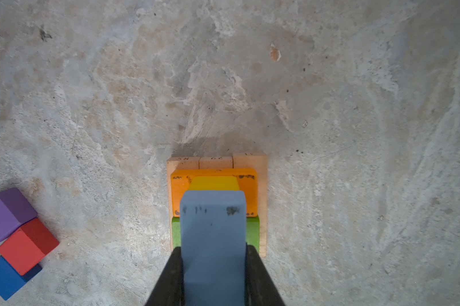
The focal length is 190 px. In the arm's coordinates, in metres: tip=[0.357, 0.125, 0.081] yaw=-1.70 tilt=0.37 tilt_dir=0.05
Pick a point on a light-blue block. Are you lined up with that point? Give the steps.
Light-blue block: at (213, 224)
Where the gripper would land: (212, 258)
Gap right in the image ≈ 0.001 m
Gap up in the image ≈ 0.020 m
Image right, in the arm's axes = (cos(yaw), sin(yaw)) = (cos(-1.70), sin(-1.70)) = (-0.129, -0.992)
Image up, in the arm's axes = (-sin(yaw), cos(yaw)) = (0.992, -0.129)
Move = gap right × image right + gap up × image up = 0.001 × (-0.129, -0.992) + 0.020 × (0.992, -0.129) = (0.020, -0.004) m
New position = tip + move = (0.357, 0.125) + (0.020, -0.004) = (0.377, 0.121) m
Distance to move = √(0.020² + (-0.004)²) = 0.02040 m
Lined up (within 0.02 m)? 0.02040 ≥ 0.02, so no
